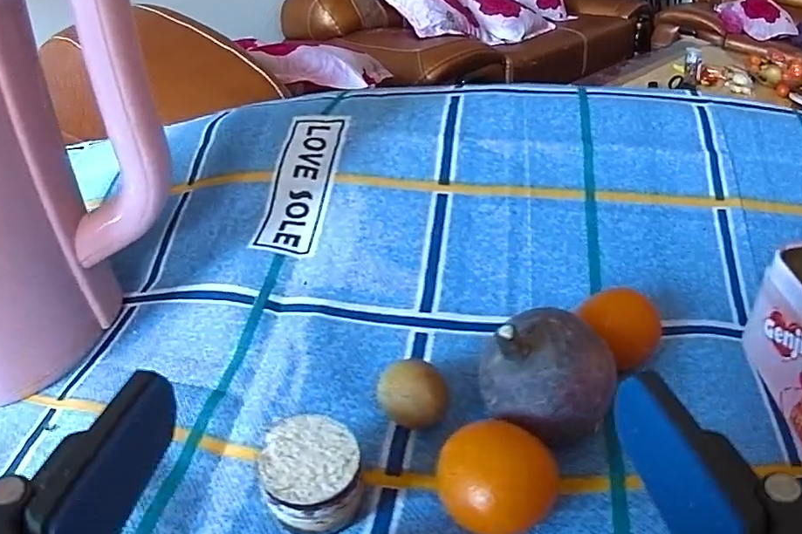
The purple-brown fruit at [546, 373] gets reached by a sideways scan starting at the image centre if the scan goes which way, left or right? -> Right
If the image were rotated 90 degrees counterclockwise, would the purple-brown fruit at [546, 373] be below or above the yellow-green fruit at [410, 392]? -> Above
